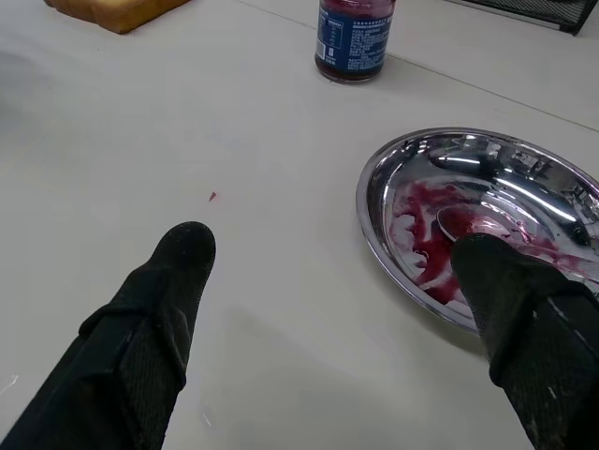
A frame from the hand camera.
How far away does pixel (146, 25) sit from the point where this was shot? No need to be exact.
About 14 inches
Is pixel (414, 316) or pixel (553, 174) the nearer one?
Pixel (414, 316)
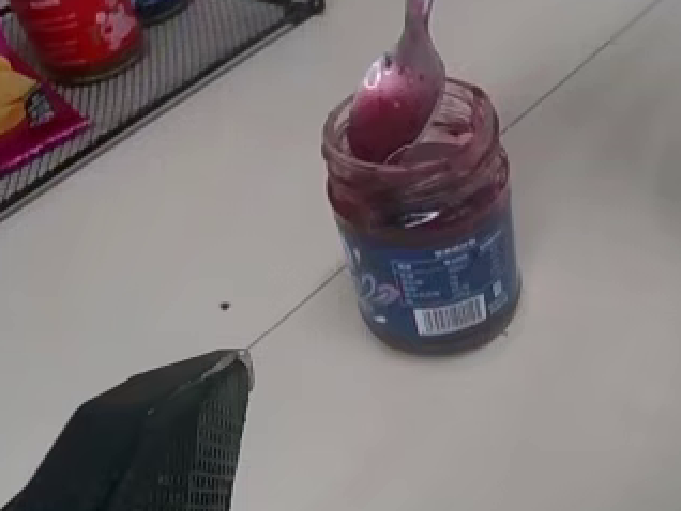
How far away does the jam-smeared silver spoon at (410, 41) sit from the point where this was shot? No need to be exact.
About 10 inches
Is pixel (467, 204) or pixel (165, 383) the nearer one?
Pixel (165, 383)
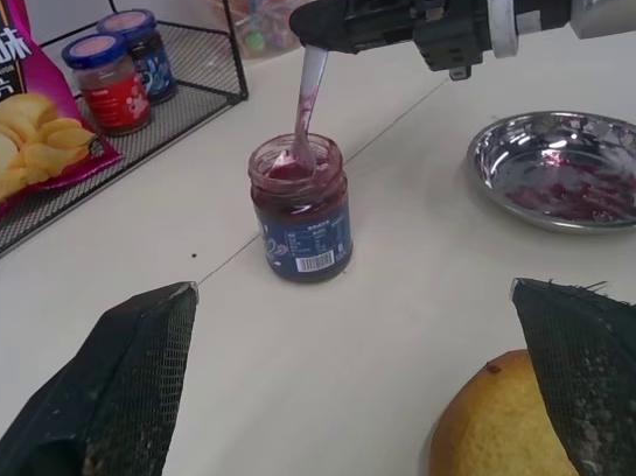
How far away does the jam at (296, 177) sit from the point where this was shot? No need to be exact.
About 10 inches
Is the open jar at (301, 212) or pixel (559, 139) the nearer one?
The open jar at (301, 212)
